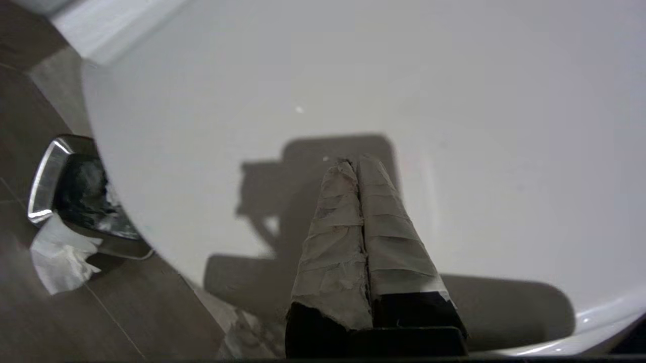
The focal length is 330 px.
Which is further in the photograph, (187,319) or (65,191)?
(187,319)

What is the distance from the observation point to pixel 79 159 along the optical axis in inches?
21.97

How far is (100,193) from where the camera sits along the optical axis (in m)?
0.654

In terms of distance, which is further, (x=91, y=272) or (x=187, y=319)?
(x=187, y=319)

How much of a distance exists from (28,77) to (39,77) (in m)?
0.020

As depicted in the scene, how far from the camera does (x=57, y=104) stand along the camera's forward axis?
82.4cm

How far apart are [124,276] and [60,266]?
0.162m

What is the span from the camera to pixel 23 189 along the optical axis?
572 mm

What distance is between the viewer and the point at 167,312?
2.362 feet

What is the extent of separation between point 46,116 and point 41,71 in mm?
130

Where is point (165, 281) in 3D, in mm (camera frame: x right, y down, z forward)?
(-376, 231, 786)

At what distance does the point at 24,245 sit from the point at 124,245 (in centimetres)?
13.9

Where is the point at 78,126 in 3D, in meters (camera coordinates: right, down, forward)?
(-0.623, -0.151, 0.835)

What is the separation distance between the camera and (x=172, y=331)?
695mm

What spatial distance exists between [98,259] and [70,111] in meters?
0.477

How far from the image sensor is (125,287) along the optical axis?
0.653 metres

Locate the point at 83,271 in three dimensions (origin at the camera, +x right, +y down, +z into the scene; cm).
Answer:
(-39.3, 14.1, 53.7)

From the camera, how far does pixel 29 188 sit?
58.5cm

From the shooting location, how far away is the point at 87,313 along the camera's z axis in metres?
0.536

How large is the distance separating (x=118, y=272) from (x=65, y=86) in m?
0.512

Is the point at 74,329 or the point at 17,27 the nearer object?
the point at 74,329
